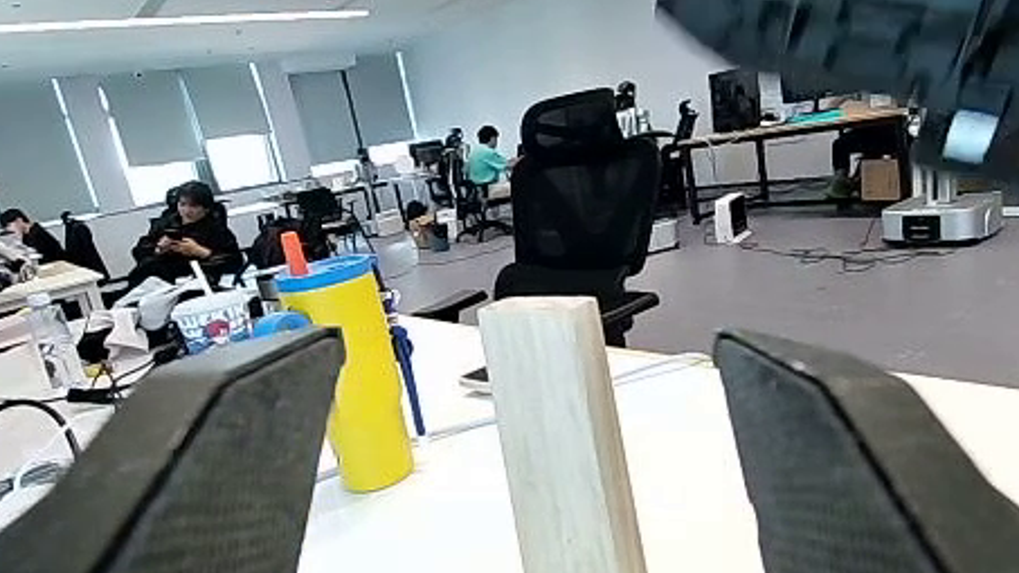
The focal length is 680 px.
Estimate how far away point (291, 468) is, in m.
0.08
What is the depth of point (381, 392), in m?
0.61
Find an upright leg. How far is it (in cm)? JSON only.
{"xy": [579, 567], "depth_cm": 19.9}
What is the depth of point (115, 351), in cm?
131.8
